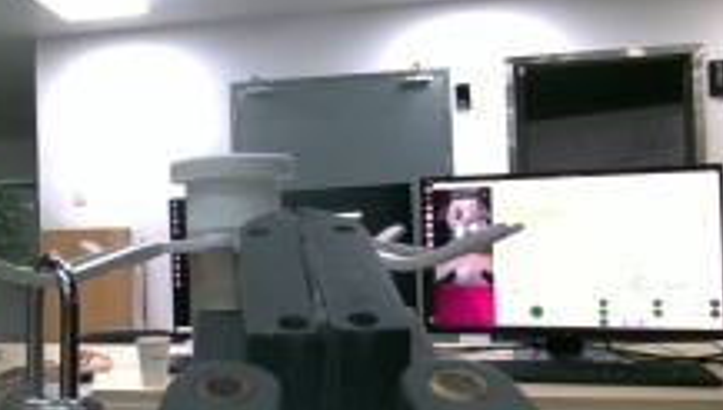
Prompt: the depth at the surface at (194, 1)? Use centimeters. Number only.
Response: 452.2

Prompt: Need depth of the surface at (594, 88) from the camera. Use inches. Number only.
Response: 190.8

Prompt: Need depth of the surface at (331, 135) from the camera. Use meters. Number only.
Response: 4.936

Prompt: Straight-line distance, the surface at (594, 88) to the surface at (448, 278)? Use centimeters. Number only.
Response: 347.5

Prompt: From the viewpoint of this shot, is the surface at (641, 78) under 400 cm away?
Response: no

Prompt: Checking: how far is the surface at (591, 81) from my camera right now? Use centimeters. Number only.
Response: 485.3

